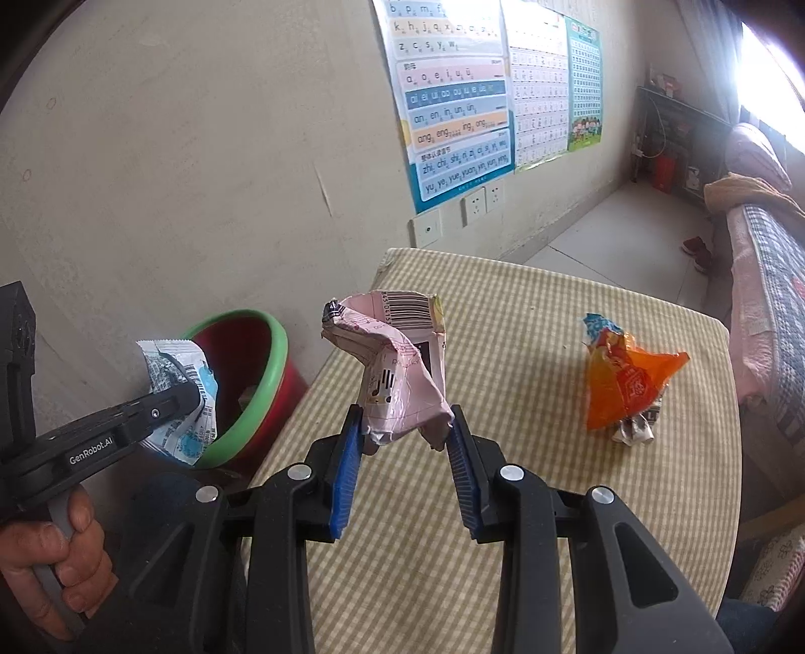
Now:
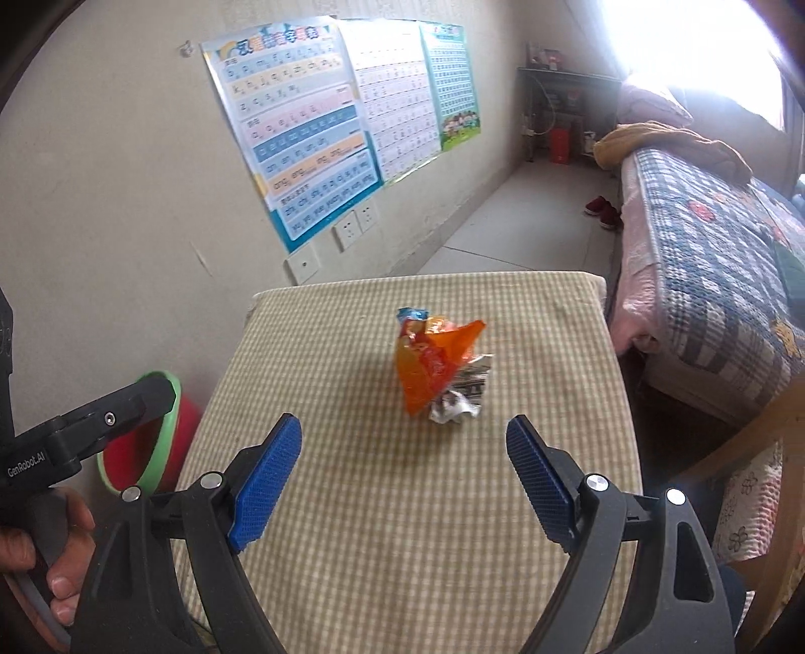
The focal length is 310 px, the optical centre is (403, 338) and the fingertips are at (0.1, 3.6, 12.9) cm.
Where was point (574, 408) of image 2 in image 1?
[710, 450]
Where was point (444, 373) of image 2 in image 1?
[643, 395]
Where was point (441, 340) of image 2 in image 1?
[642, 361]
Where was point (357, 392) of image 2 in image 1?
[533, 392]
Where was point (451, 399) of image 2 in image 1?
[639, 423]
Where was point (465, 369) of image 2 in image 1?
[659, 395]
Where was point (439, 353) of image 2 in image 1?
[641, 374]
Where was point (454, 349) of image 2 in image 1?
[658, 375]
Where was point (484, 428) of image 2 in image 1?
[649, 455]
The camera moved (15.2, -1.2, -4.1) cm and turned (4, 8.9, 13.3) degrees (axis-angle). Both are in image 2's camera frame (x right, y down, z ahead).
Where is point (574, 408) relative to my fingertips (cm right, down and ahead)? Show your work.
In image 1: (710, 450)
Lens distortion: too large to triangulate
Depth ≈ 28.2 cm
Right of the camera ≈ 17.9 cm
Down from the camera ≈ 7.3 cm
Offset = (right, down, depth) - fingertips = (17.9, 7.3, 28.2) - (0.1, 3.6, 12.9) = (17.8, 3.7, 15.3) cm
Is that point where the fingertips would close? no
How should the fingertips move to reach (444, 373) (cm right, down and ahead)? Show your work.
In image 1: (643, 395)
Lens distortion: too large to triangulate
Depth ≈ 28.1 cm
Right of the camera = (x - centre x) × depth / focal length = (444 - 403) × 28.1 / 310 = 3.7 cm
Down from the camera = (y - centre y) × depth / focal length = (373 - 338) × 28.1 / 310 = 3.2 cm
Offset = (right, down, depth) - fingertips = (3.7, 3.2, 28.1) - (0.1, 3.6, 12.9) = (3.6, -0.4, 15.2) cm
Is that point where the fingertips would close? no
